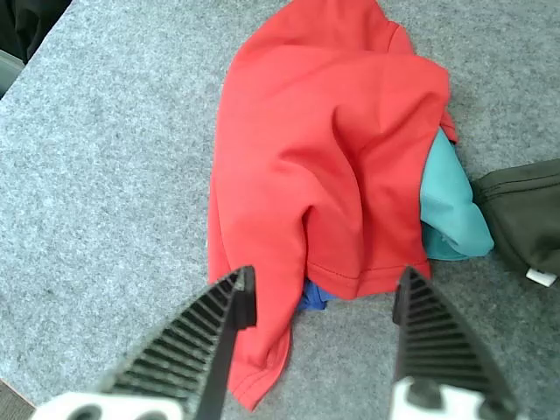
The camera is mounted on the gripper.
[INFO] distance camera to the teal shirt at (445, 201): 9 inches
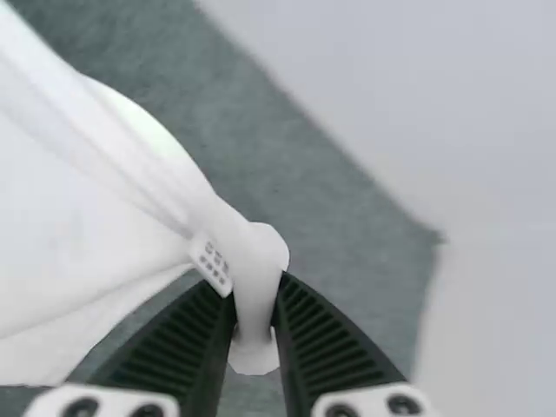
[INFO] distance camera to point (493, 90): 15 inches
